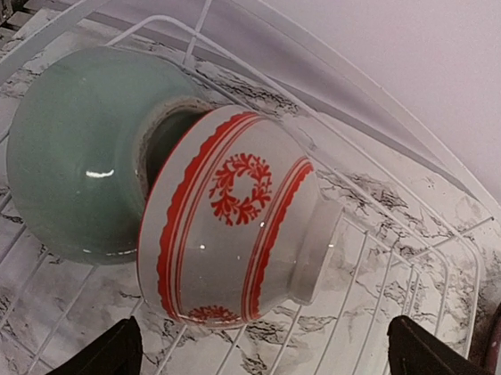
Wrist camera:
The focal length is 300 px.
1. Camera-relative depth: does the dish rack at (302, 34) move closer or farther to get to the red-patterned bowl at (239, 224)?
Closer.
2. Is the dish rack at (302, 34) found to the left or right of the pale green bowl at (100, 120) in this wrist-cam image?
Right.
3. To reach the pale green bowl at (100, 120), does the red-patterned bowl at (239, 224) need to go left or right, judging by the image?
Left.
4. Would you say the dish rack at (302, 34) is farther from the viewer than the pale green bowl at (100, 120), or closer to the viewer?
Farther.
